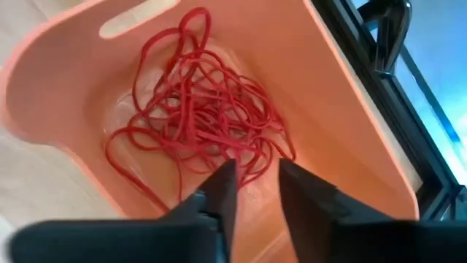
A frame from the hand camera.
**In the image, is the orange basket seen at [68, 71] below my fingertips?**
Nope.

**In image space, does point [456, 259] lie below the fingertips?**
Yep.

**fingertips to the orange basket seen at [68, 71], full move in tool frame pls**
Left 89 mm, then up 42 mm, then forward 19 mm.

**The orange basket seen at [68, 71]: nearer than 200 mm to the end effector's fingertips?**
Yep.

